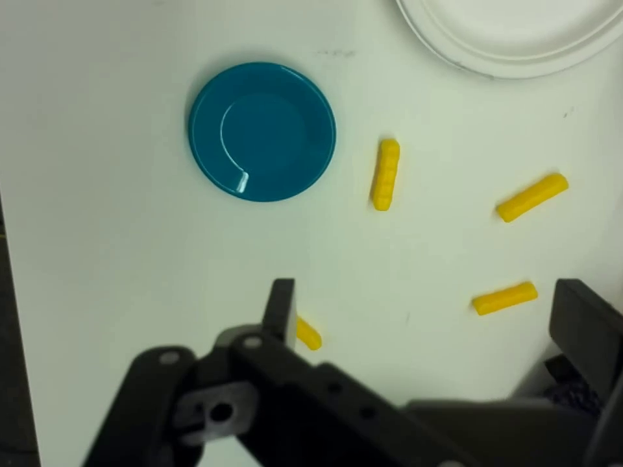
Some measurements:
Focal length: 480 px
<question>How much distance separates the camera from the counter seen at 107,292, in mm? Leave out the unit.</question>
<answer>401</answer>
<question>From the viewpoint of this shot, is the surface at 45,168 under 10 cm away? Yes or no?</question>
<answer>no</answer>
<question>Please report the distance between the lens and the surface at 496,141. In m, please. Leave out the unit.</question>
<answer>0.343</answer>
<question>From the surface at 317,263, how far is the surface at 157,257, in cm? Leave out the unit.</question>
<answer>12.7</answer>
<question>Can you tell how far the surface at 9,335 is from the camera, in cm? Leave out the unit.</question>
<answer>147.5</answer>
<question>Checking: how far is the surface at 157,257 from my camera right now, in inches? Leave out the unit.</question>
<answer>15.1</answer>
